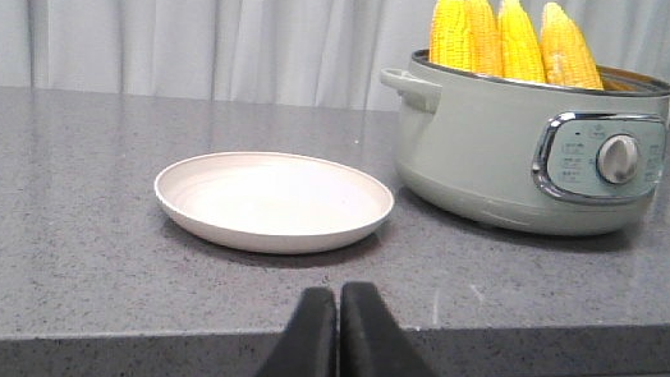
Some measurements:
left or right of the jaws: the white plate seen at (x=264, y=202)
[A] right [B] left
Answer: B
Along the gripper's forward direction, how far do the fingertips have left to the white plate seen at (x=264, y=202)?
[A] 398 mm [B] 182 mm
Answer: A
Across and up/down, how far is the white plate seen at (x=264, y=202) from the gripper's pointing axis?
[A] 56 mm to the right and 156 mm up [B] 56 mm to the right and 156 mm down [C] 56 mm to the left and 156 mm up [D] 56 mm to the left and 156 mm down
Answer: D
